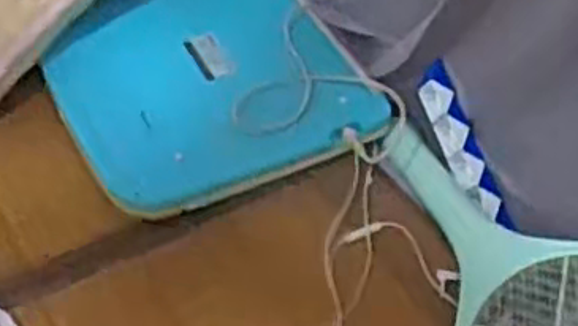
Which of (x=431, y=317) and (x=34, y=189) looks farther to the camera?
(x=34, y=189)

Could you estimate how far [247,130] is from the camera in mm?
878

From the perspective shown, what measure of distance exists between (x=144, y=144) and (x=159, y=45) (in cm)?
12.5

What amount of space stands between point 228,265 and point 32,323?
0.16m

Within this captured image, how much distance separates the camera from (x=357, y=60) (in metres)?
0.93

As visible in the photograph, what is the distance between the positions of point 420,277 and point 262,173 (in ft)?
0.54

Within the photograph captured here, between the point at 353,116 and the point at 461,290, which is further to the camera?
the point at 353,116

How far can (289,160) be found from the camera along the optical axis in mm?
861

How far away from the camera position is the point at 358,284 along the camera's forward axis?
78.3 cm

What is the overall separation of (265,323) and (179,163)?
6.81 inches

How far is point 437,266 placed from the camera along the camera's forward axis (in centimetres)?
78.6

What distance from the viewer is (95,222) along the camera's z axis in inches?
31.98

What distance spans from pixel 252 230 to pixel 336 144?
0.11 m

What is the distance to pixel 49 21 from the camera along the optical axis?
2.982 feet

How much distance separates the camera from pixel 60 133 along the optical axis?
34.86 inches

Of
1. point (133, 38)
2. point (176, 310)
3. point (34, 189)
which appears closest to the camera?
point (176, 310)

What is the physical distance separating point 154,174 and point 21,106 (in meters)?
0.16

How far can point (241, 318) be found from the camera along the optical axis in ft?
2.47

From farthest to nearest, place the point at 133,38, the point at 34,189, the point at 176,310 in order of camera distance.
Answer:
the point at 133,38, the point at 34,189, the point at 176,310

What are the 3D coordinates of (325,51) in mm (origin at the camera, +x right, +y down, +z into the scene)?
(33, -103, 932)

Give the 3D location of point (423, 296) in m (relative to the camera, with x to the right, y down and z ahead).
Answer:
(0.103, 0.102, 0.770)

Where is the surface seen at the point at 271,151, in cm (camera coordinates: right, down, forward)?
(-1.5, -1.0, 86.6)

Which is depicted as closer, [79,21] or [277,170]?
[277,170]
